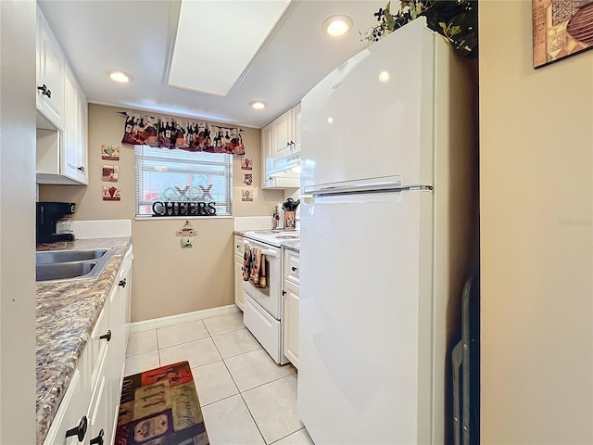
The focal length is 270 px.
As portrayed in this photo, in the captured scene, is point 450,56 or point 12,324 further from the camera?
point 450,56

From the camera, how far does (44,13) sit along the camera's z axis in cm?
136

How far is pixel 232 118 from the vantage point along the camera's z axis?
2.95m

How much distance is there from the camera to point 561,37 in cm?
58

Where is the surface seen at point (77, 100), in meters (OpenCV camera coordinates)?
(-1.66, -0.92, 2.07)

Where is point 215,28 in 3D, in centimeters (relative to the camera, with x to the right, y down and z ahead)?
(-43, -103, 145)

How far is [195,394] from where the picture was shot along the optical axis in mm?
1790

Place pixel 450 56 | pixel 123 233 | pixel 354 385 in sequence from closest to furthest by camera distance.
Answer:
1. pixel 450 56
2. pixel 354 385
3. pixel 123 233

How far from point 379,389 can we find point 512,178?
0.80m

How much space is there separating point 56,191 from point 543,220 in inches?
127

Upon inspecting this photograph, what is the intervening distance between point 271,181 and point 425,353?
2527 millimetres

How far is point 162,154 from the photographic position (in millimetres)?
2889

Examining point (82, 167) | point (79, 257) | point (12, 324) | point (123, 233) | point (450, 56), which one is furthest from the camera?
point (123, 233)

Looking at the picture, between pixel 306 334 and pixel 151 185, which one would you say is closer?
pixel 306 334

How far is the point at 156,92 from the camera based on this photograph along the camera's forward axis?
7.51 feet

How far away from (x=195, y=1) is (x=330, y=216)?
46.2 inches

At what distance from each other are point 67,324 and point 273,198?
2.80 metres

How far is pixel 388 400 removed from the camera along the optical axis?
3.08ft

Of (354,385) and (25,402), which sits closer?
(25,402)

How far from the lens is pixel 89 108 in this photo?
250 centimetres

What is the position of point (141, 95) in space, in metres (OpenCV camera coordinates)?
(-1.35, -1.10, 2.37)

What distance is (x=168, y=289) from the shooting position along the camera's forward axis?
9.40ft

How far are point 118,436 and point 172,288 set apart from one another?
1.53 meters
